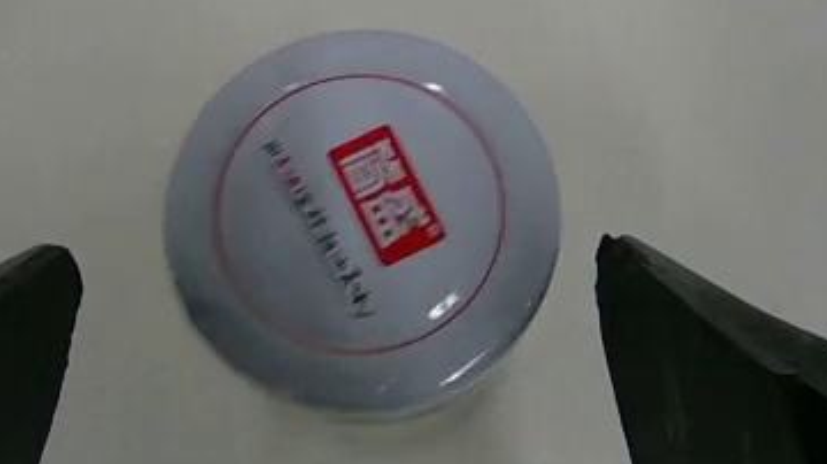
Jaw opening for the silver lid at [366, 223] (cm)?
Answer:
6 cm.
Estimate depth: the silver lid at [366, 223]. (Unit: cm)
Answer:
14 cm.
